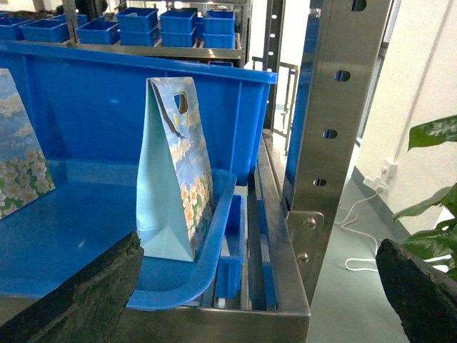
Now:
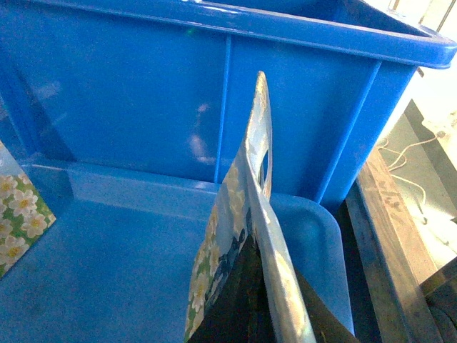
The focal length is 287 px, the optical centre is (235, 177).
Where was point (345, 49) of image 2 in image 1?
[222, 75]
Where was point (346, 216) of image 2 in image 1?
[253, 187]
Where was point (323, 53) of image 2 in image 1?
[212, 78]
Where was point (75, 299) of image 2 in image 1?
[67, 218]
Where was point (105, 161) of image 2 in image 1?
[91, 154]
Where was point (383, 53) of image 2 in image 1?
[241, 77]
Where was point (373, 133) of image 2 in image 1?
[251, 123]
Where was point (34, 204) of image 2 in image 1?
[44, 172]
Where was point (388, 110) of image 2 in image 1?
[254, 108]
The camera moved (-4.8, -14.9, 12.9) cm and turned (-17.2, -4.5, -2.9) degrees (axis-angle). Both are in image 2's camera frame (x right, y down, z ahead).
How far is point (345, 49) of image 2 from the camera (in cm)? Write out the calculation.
Match in image 1: (222, 75)
Lens distortion: small
Corrected for the turn = (222, 75) rotated by (17.2, 4.5, 2.9) degrees = (253, -38)
Shift in x = 253 - 345 = -92 px
Pixels from centre = 253 - 235 = 18 px
Depth = (focal length * move right - pixels from centre * move ahead) / shift = (287 * (-4.8) - 18 * 12.9) / (-92) = (-1377.6 - 232.2) / (-92) = -1609.8 / (-92) = 17.5 cm
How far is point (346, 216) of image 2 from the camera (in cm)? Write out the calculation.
Match in image 1: (253, 187)
Lens distortion: small
Corrected for the turn = (253, 187) rotated by (17.2, 4.5, 2.9) degrees = (279, 100)
Shift in y = 100 - 216 = -116 px
Pixels from centre = 100 - 177 = -77 px
Depth = (focal length * move down - pixels from centre * move ahead) / shift = (287 * (-14.9) - (-77) * 12.9) / (-116) = (-4276.3 - (-993.3)) / (-116) = -3283 / (-116) = 28.3 cm
